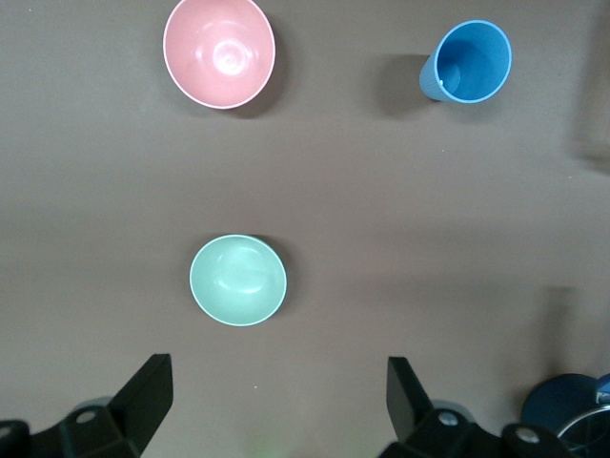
> Ignore everything else; how wide is the pale green bowl?
Around 13.7cm
